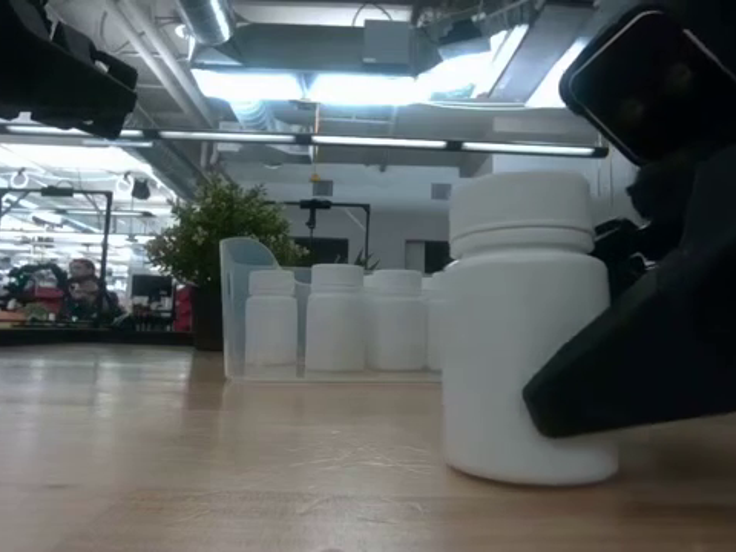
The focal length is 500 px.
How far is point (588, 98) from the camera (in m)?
0.169
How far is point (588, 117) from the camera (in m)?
0.173
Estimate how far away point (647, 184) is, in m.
0.174
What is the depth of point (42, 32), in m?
0.267
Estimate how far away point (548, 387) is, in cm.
10.6
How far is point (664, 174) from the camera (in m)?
0.171
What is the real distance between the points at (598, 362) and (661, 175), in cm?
9.9
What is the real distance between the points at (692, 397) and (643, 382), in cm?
1.0
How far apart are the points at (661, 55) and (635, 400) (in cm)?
10.0
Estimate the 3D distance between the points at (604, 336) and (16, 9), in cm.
30.9
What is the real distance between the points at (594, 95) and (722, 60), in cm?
4.0
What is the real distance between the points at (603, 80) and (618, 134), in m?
0.021
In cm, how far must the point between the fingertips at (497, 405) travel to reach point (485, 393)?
1.7
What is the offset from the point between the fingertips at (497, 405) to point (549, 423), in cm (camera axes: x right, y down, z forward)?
0.6, -0.1, -1.9
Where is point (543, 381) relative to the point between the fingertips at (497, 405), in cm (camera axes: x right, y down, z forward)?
0.5, -1.0, -1.8
